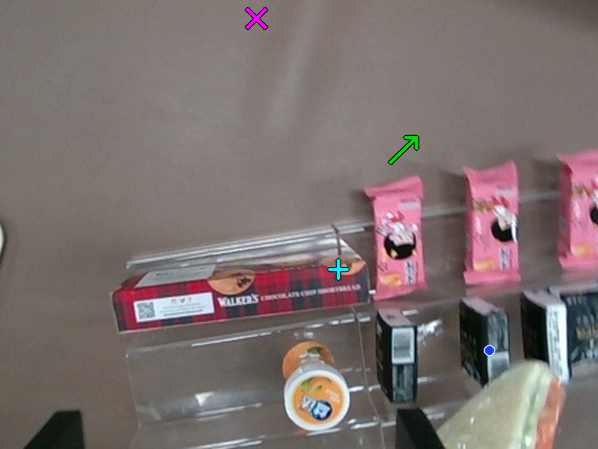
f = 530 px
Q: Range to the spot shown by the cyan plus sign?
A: Roughly 49.8cm.
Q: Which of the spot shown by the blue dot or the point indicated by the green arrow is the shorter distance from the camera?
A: The spot shown by the blue dot.
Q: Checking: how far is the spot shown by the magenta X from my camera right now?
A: Roughly 58.4cm.
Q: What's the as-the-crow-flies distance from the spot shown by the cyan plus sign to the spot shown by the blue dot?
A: Roughly 15.3cm.
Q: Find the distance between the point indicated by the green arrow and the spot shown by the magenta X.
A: Roughly 22.1cm.
